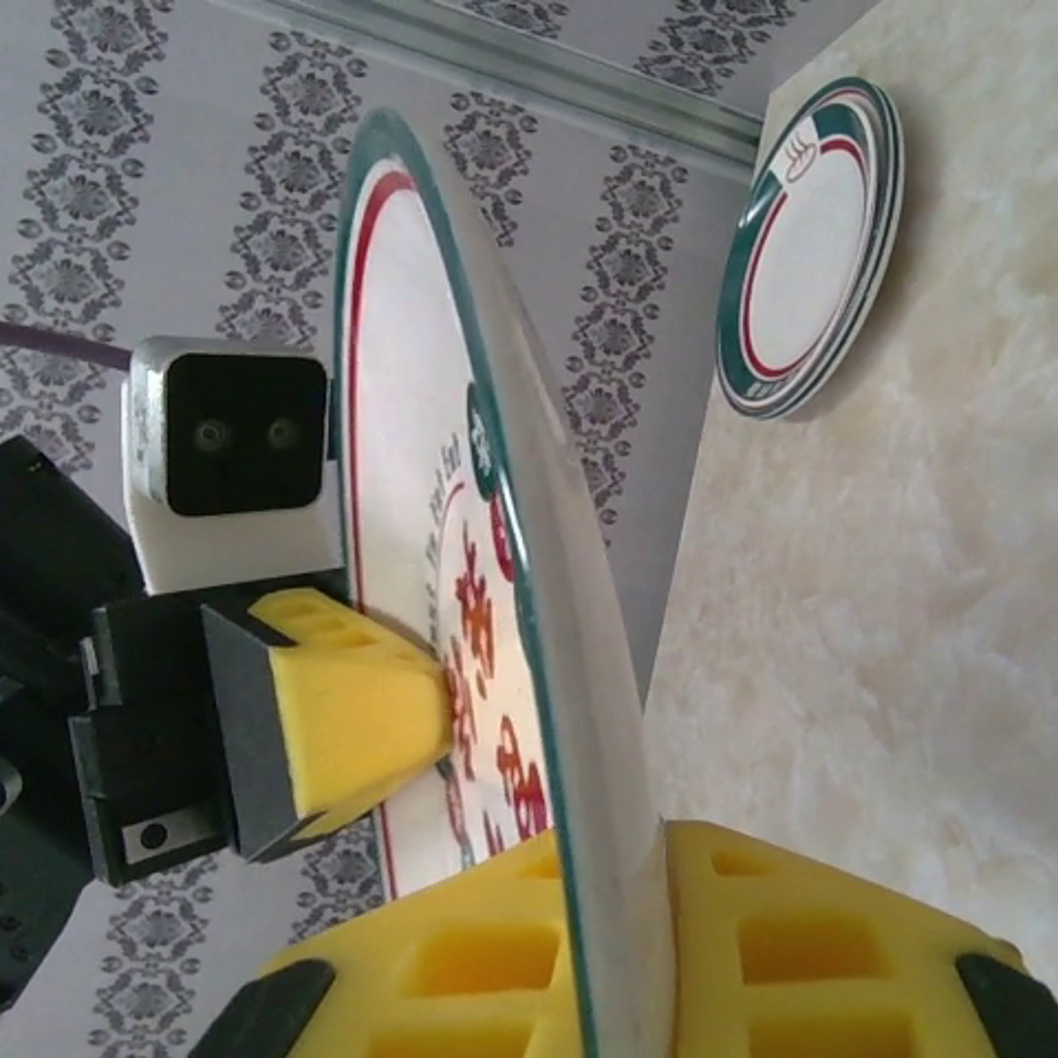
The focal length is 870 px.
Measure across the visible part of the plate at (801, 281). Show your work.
Actual size ≈ 18.9 cm
Edge pixels: (755, 414), (866, 82)
Apparent size = sqrt((866 - 755)^2 + (414 - 82)^2) = 350 px
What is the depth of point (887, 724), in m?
0.402
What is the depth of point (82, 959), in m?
0.660
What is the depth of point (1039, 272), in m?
0.359
